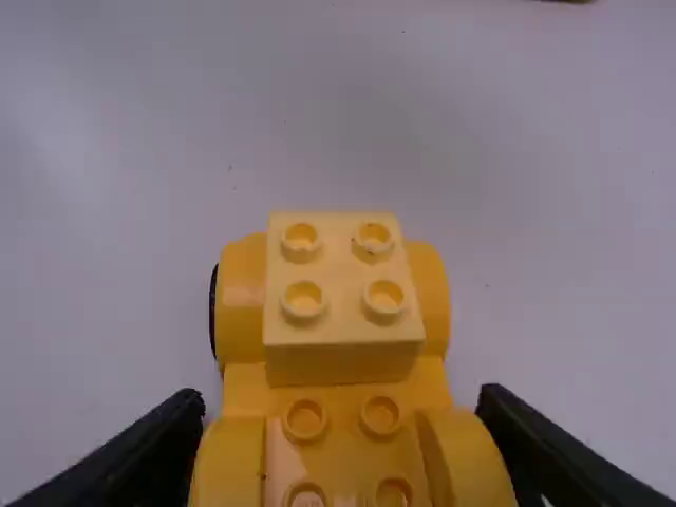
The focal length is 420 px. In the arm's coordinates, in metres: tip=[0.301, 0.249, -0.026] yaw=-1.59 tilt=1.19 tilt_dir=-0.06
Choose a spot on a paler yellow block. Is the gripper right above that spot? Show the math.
Paler yellow block: pixel (344, 284)
Where the gripper would land: (342, 410)
Error right in the image ≈ -0.001 m
Error up in the image ≈ 0.018 m
Image right, in the arm's axes = (cos(yaw), sin(yaw)) = (cos(-1.59), sin(-1.59)) = (-0.019, -1.000)
Image up, in the arm's axes = (-sin(yaw), cos(yaw)) = (1.000, -0.019)
Move = error right * image right + error up * image up = -0.001 * (-0.019, -1.000) + 0.018 * (1.000, -0.019) = (0.018, 0.001) m
New position = tip + move = (0.301, 0.249) + (0.018, 0.001) = (0.319, 0.250) m
Length of the move = sqrt(0.018^2 + 0.001^2) = 0.018 m
Lined up (within 0.02 m)? 0.018 < 0.02, so yes
